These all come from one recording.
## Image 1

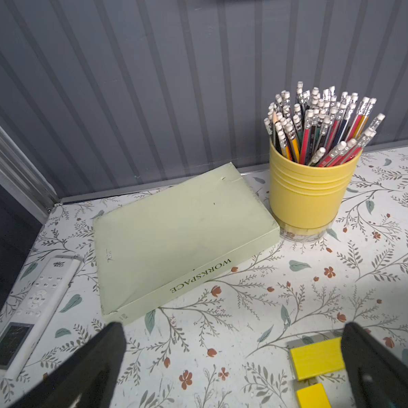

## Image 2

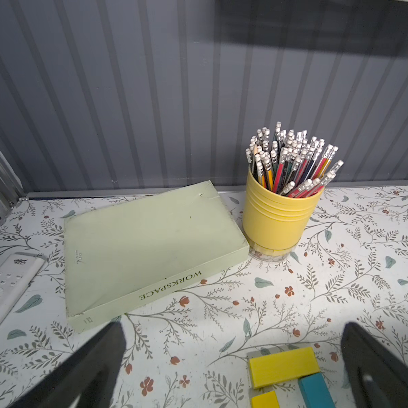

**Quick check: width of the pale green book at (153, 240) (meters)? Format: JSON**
{"value_m": 0.176}

